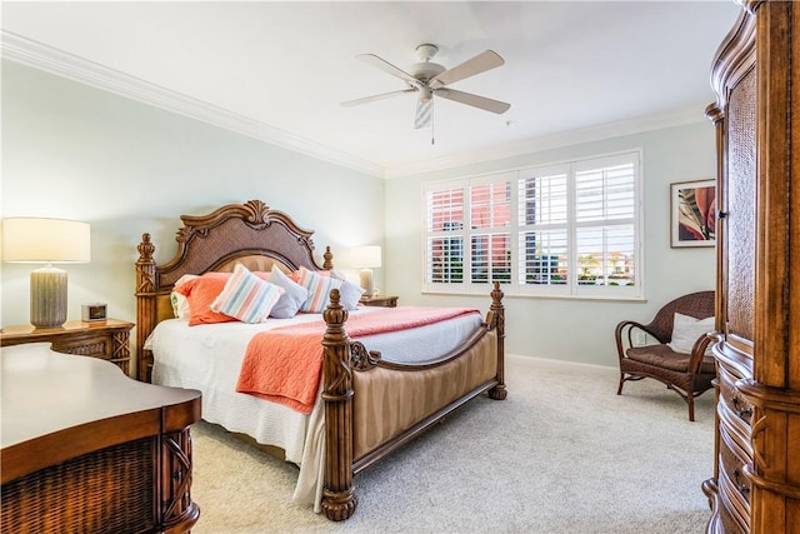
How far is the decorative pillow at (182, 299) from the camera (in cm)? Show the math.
Edge pixels: (189, 274), (178, 318)
Actual span: about 37.1 cm
Apparent span = sqrt((189 - 178)^2 + (318 - 274)^2) = 45 px
Focal length: about 390 px
Depth = focal length * actual span / apparent span = 390 * 37.1 / 45 = 321.5 cm
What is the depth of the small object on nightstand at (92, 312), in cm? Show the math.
Edge pixels: (81, 312), (107, 312)
Actual span: about 18.2 cm
Apparent span = 107 - 81 = 26 px
Depth = focal length * actual span / apparent span = 390 * 18.2 / 26 = 273.0 cm
